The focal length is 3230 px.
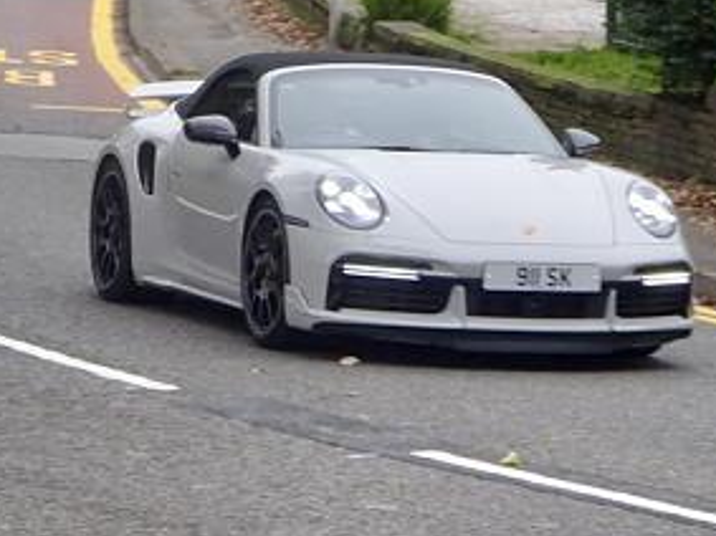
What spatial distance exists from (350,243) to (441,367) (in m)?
0.79

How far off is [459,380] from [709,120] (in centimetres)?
790

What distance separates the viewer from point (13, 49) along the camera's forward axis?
117ft

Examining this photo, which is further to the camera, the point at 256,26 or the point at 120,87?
the point at 256,26

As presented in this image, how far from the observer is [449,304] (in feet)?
45.5

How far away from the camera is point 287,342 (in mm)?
14385

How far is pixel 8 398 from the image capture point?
12880 mm

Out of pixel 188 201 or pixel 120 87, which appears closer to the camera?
pixel 188 201

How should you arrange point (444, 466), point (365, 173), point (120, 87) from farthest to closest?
point (120, 87) > point (365, 173) > point (444, 466)

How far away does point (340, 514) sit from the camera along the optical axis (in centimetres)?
1037

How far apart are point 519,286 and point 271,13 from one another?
85.0 ft

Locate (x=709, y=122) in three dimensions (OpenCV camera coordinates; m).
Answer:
(2.33, -0.96, 21.35)

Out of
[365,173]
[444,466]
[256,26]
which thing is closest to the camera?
[444,466]

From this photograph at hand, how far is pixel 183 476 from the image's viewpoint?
36.3ft

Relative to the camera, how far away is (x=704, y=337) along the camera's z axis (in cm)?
1586

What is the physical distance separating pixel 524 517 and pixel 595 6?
26938mm

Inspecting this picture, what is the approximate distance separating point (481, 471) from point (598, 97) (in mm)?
11952

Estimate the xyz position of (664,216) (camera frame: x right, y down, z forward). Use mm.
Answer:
(1377, -233, 14518)

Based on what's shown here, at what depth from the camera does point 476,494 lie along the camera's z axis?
10805 millimetres

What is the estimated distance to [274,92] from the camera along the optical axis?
1534 cm

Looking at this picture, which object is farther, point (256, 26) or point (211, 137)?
point (256, 26)

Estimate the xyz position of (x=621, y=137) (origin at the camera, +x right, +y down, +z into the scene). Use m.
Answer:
(1.86, -0.92, 22.76)

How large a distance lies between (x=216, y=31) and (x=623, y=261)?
77.4ft
